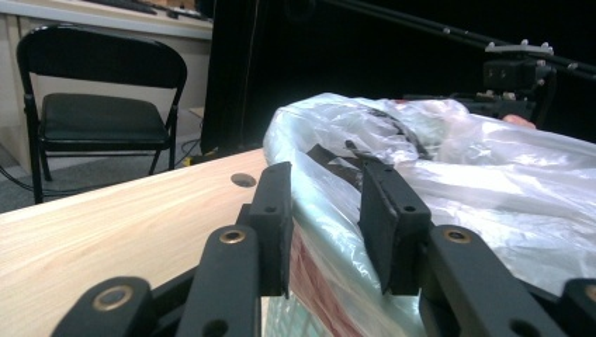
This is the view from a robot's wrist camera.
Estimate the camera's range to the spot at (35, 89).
It's roughly 123.3 cm from the lens.

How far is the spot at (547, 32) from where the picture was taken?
Looks like 98.0 cm.

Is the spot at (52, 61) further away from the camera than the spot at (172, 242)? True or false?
true

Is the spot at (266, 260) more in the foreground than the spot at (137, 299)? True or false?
false

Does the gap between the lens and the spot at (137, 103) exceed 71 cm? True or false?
true

